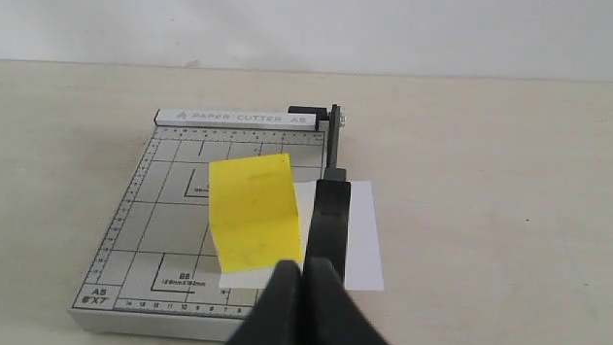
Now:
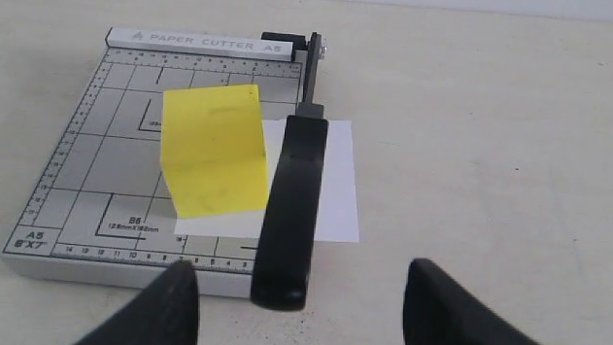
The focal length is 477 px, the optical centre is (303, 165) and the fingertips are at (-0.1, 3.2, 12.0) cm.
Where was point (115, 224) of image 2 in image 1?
[167, 280]
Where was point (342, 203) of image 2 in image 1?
[367, 256]
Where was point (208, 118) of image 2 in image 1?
[248, 183]
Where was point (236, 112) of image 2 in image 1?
[271, 177]
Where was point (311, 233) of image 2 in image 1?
[341, 282]
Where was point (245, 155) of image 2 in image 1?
[281, 215]
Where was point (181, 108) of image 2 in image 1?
[225, 176]
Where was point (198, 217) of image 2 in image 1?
[239, 271]
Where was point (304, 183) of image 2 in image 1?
[334, 237]
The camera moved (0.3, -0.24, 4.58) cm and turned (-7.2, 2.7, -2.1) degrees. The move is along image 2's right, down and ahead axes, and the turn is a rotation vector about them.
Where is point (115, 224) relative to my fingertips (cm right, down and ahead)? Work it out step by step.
Same point in image 1: (167, 280)
Lens distortion: small
Without the rotation = (167, 280) rotated by (7.2, -2.7, 2.1) degrees = (143, 214)
Parallax in x = 143 - 115 = 28 px
Pixels from centre = 143 - 303 = -160 px
Depth = (focal length × move right - pixels from centre × move ahead) / parallax = (477 × 0.3 - (-160) × 4.58) / 28 = (143.1 - (-732.8)) / 28 = 875.9 / 28 = 31.3 cm
Right of the camera = (x - centre x) × depth / focal length = (115 - 303) × 31.3 / 477 = -12.3 cm
Down from the camera = (y - centre y) × depth / focal length = (224 - 165) × 31.3 / 477 = 3.9 cm
From the fingertips = (right, down, depth) - fingertips = (-12.3, 3.9, 31.3) - (-0.1, 3.2, 12.0) = (-12.2, 0.7, 19.3) cm
Is that point where the fingertips would close? no
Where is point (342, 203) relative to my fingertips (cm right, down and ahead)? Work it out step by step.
Same point in image 1: (367, 256)
Lens distortion: small
Without the rotation = (367, 256) rotated by (7.2, -2.7, 2.1) degrees = (341, 197)
Parallax in y = 197 - 203 = -6 px, too small to triangulate
Depth by eye ≈ 36.4 cm
Right of the camera = (x - centre x) × depth / focal length = (342 - 303) × 36.4 / 477 = 3.0 cm
Down from the camera = (y - centre y) × depth / focal length = (203 - 165) × 36.4 / 477 = 2.9 cm
From the fingertips = (right, down, depth) - fingertips = (3.0, 2.9, 36.4) - (-0.1, 3.2, 12.0) = (3.1, -0.3, 24.4) cm
Is that point where the fingertips would close? no
